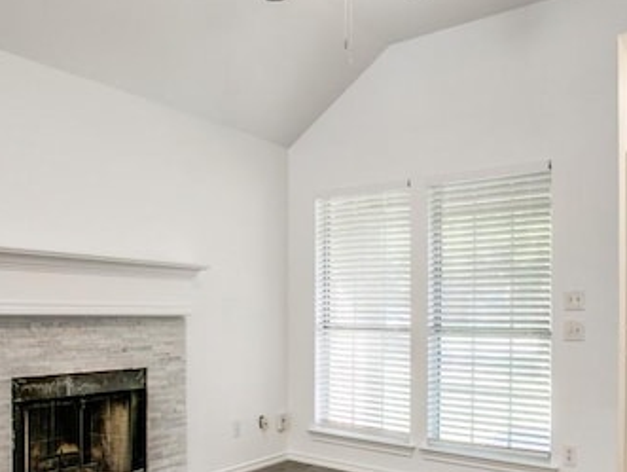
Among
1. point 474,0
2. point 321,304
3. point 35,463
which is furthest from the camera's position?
point 321,304

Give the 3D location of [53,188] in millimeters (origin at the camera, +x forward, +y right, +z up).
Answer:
(3593, -1505, 258)

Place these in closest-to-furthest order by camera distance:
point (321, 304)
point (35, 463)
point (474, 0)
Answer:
1. point (35, 463)
2. point (474, 0)
3. point (321, 304)

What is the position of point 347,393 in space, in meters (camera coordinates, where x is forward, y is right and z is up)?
(4.76, 0.27, -1.26)

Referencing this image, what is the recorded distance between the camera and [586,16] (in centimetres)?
395

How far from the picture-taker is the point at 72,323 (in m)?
3.54

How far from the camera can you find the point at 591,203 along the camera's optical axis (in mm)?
3802

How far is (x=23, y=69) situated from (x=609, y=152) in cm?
338

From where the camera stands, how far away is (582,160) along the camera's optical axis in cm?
387

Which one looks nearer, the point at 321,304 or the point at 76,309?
the point at 76,309

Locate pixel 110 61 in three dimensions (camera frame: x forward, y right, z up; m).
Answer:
(3.79, -1.20, 1.01)

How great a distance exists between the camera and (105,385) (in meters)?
3.65

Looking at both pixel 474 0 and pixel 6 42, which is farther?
pixel 474 0

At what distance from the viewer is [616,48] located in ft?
12.6

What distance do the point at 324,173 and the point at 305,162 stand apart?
23cm

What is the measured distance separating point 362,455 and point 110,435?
75.4 inches

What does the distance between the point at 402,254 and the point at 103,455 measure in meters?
2.49

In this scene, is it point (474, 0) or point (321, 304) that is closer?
point (474, 0)

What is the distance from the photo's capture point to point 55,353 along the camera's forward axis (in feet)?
11.2

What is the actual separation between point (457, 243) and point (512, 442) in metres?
1.38

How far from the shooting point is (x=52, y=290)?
132 inches

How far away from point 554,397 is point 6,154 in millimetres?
3491

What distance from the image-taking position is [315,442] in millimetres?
4841
